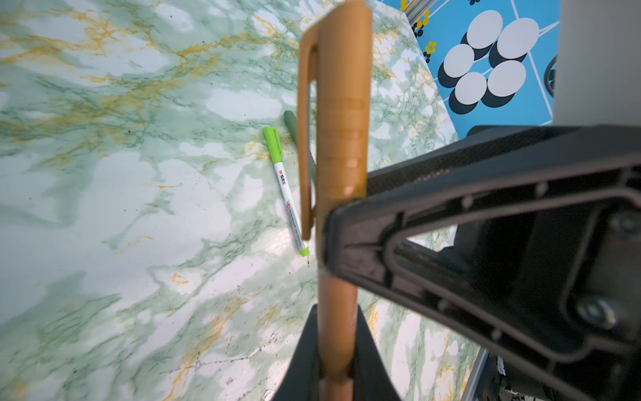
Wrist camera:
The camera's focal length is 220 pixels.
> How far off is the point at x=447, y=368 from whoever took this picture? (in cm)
That's 32.7 centimeters.
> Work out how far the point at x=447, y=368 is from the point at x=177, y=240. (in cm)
Roughly 38.6 centimeters in a straight line.
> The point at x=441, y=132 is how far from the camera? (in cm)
Somewhere near 54.1 centimeters.
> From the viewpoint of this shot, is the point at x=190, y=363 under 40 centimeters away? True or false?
True
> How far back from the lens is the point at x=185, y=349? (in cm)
It's about 16.7 centimeters away.
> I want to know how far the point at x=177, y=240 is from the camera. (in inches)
7.2 inches.
